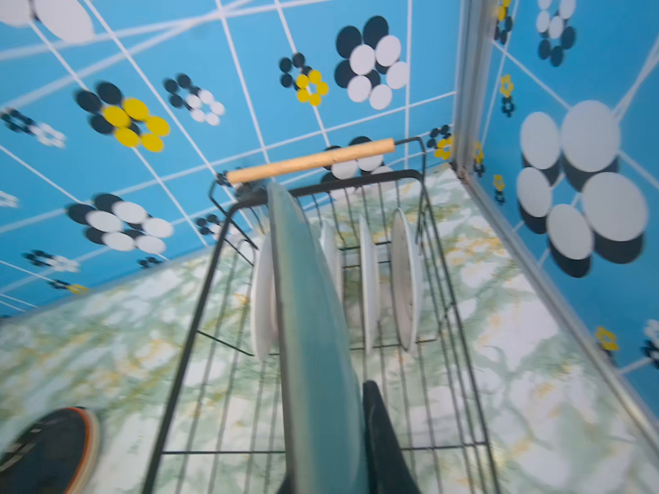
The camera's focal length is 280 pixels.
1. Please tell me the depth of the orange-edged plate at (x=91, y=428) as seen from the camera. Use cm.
roughly 45.3 cm
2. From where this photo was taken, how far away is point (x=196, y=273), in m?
roughly 0.589 m
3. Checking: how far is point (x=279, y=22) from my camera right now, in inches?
roughly 15.2 in
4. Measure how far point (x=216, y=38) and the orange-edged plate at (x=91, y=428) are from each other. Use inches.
roughly 23.1 in
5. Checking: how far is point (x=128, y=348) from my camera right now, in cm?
roughly 52.4 cm
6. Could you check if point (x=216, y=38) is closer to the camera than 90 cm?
yes
